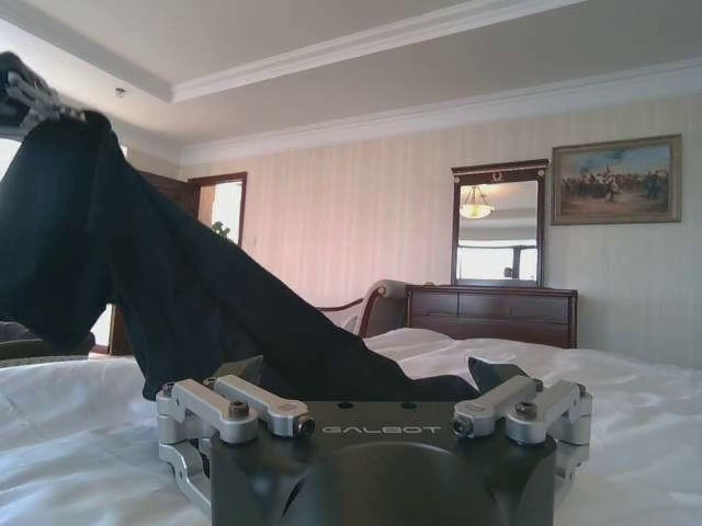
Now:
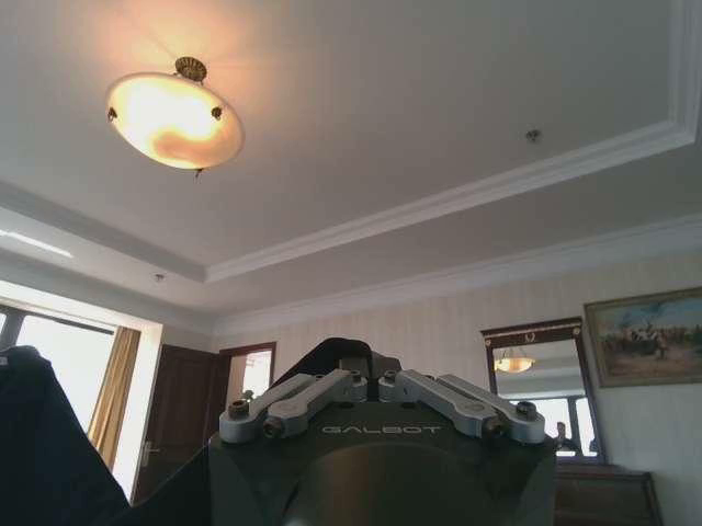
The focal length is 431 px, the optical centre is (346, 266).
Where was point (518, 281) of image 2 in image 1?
[495, 121]
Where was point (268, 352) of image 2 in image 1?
[238, 182]
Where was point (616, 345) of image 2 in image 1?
[574, 188]
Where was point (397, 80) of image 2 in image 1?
out of view
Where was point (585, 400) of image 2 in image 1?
[535, 235]
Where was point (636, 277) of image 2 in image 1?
[608, 124]
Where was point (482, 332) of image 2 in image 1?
[452, 169]
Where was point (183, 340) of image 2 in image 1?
[150, 165]
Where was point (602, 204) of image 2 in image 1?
[596, 40]
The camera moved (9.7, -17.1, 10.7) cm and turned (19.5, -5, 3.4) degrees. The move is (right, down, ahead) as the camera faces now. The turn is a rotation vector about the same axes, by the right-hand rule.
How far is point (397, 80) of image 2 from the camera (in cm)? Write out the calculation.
Same point in image 1: out of view, so can't triangulate
Depth ≈ 204.0 cm
